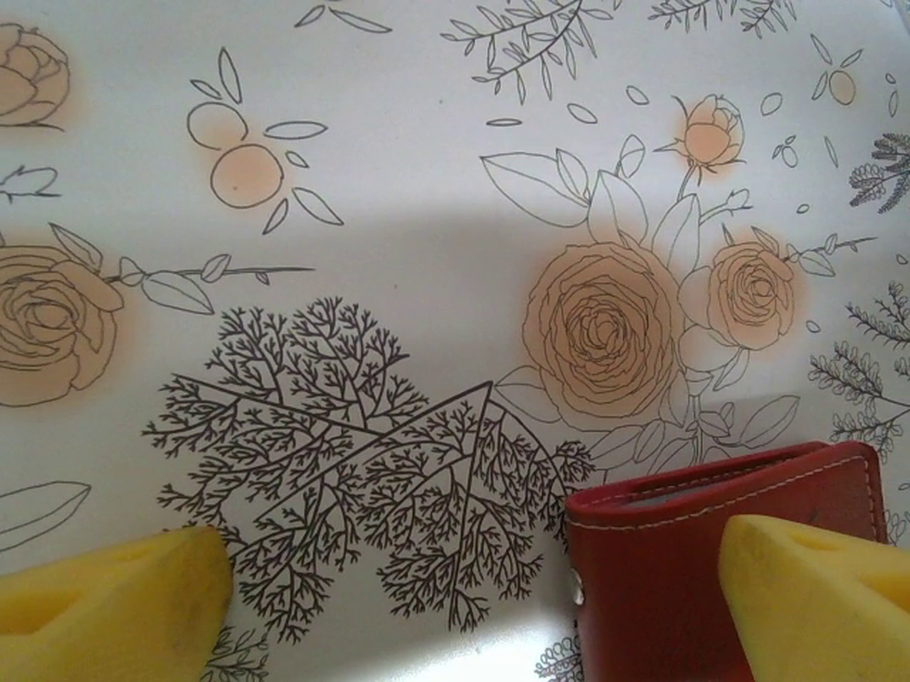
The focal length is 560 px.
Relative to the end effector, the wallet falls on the right.
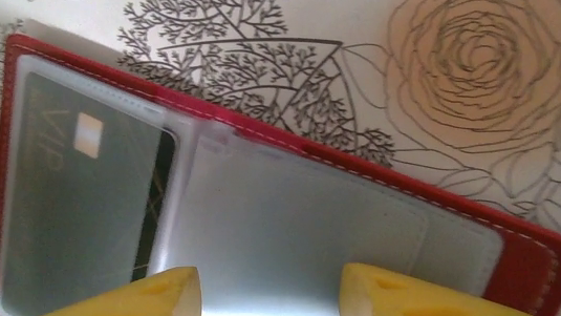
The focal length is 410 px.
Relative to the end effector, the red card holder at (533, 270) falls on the right.
